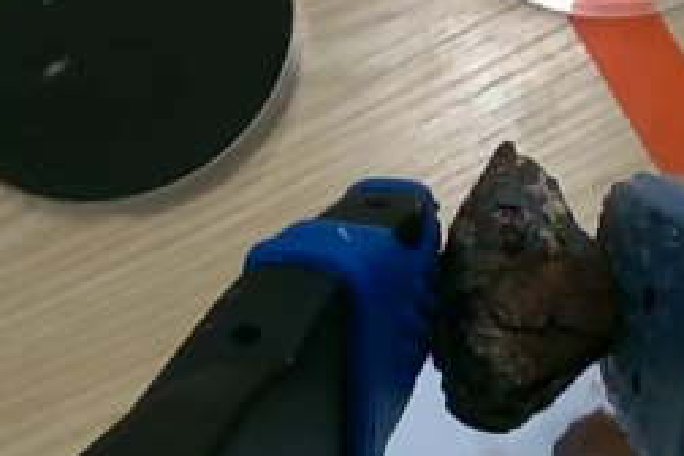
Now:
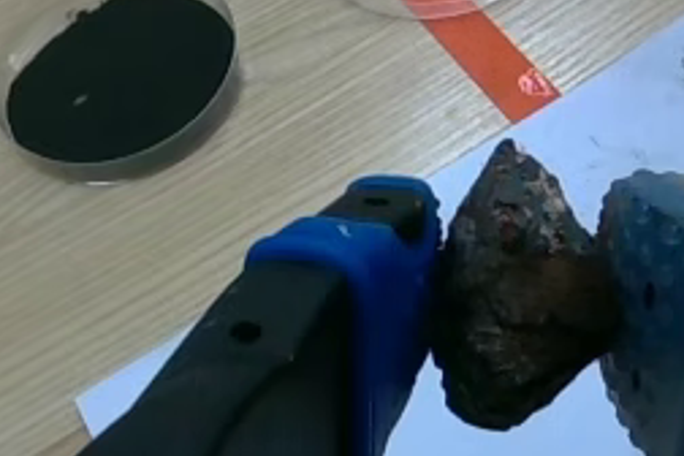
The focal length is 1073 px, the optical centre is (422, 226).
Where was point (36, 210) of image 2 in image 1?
out of view
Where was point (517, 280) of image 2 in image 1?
moved
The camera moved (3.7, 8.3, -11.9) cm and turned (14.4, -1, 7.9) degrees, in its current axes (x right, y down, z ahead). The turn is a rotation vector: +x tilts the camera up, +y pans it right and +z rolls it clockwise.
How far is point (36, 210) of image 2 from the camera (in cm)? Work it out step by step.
Match in image 1: out of view, so can't triangulate
Estimated depth: about 35.3 cm
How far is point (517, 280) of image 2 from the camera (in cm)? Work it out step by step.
Match in image 1: it moved, so can't triangulate
Estimated depth: about 14.2 cm
